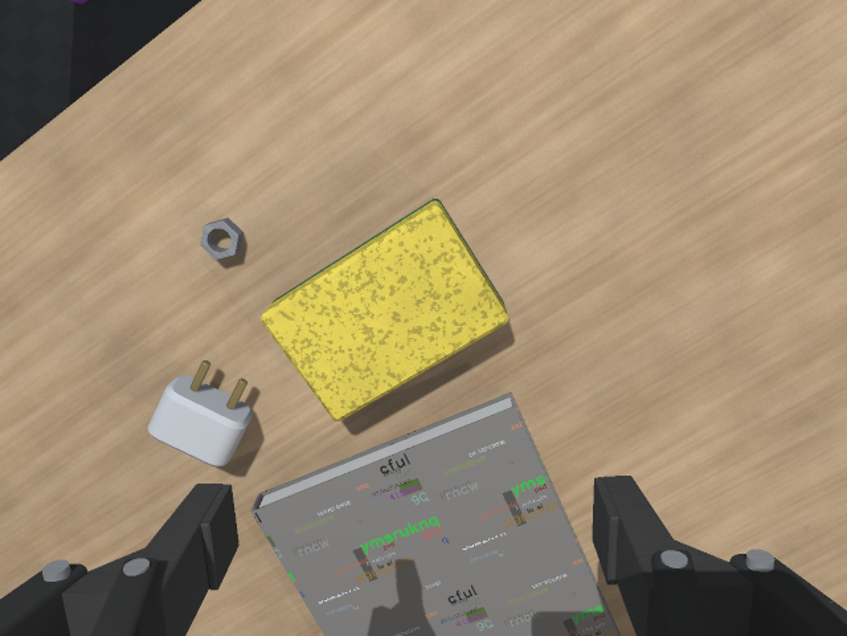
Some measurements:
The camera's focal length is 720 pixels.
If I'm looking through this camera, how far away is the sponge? 12.3 inches
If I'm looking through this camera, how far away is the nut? 12.9 inches
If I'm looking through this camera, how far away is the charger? 13.0 inches
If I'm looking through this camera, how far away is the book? 14.0 inches
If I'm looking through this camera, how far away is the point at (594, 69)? 12.0 inches
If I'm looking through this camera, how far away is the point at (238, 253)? 13.1 inches
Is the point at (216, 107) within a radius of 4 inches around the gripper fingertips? No
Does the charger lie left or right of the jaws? Left
